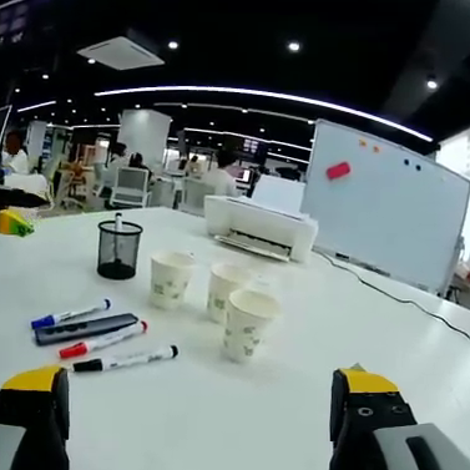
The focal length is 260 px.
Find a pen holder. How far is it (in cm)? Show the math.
Pixel: (119, 246)
Opposite edges: (99, 250), (138, 251)
Apparent span = sqrt((138 - 99)**2 + (251 - 250)**2) = 39 px
Actual span ~ 7.6 cm
Distance = focal length * actual span / apparent span = 260 * 7.6 / 39 = 50.7 cm
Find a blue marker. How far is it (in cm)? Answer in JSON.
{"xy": [52, 319], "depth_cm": 31.1}
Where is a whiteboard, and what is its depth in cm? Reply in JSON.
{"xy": [390, 215], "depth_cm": 96.8}
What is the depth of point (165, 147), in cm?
477.7
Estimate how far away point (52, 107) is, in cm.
467.1
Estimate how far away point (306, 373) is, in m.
0.325
